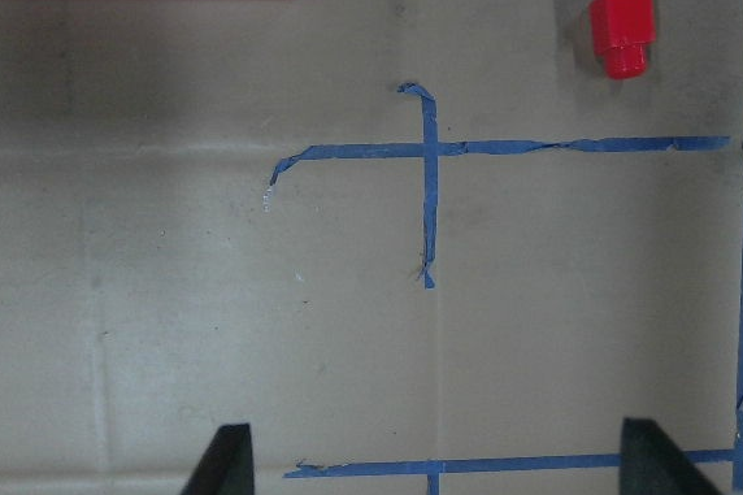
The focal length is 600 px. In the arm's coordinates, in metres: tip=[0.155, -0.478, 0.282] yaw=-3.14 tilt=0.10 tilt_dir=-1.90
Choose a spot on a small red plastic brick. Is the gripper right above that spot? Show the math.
Small red plastic brick: at (621, 12)
Where the gripper would land: (394, 287)
Gap right in the picture ≈ 0.153 m
Gap up in the picture ≈ 0.186 m
Picture right, in the arm's axes = (cos(yaw), sin(yaw)) = (cos(-3.14), sin(-3.14)) = (-1.000, -0.002)
Picture up, in the arm's axes = (-sin(yaw), cos(yaw)) = (0.002, -1.000)
Move = gap right * picture right + gap up * picture up = 0.153 * (-1.000, -0.002) + 0.186 * (0.002, -1.000) = (-0.153, -0.186) m
Target = tip + move = (0.155, -0.478) + (-0.153, -0.186) = (0.002, -0.664) m
Length of the move = sqrt((-0.153)^2 + (-0.186)^2) = 0.241 m
Lined up (within 0.02 m)? 0.241 >= 0.02, so no
